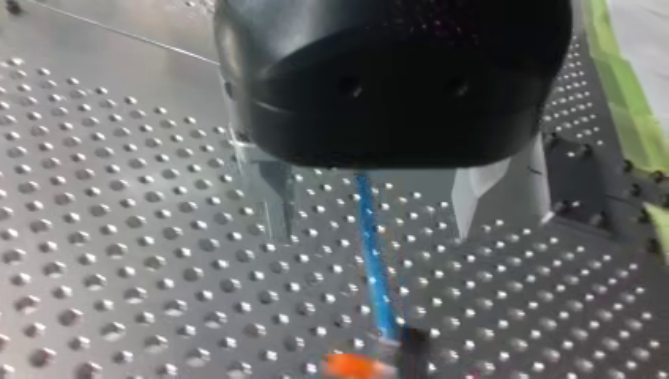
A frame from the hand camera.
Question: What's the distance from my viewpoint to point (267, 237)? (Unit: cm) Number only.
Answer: 27.2

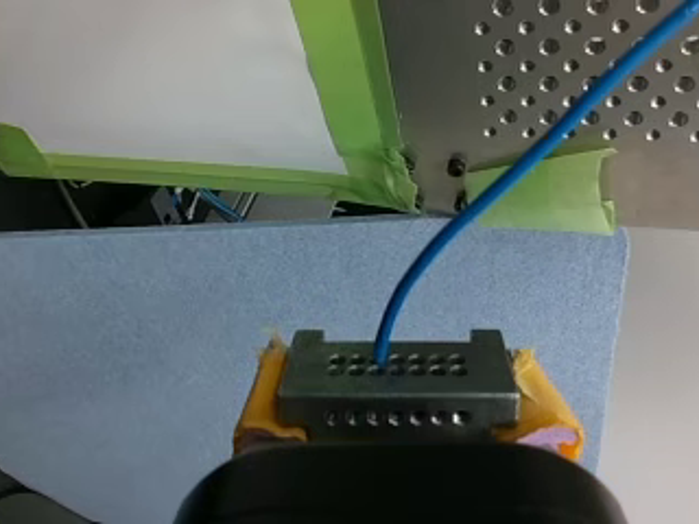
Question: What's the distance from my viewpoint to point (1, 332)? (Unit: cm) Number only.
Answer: 54.8

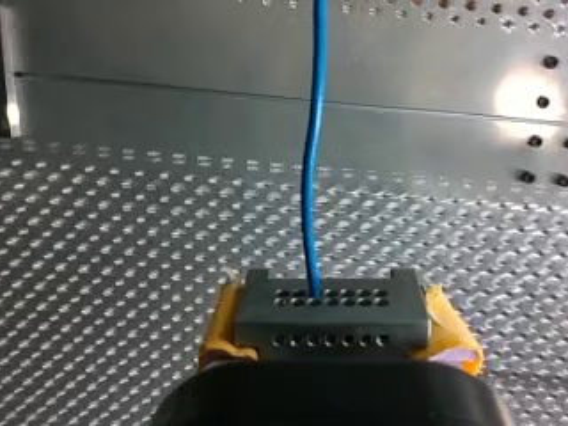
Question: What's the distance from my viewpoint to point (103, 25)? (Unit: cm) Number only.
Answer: 42.1

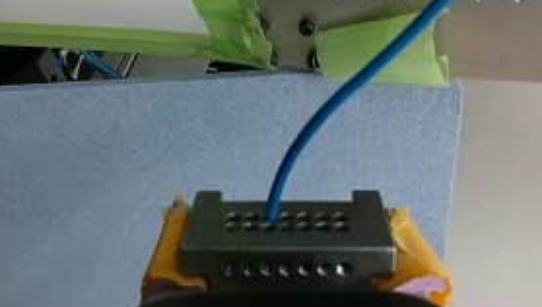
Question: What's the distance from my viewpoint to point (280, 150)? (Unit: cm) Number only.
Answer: 46.1

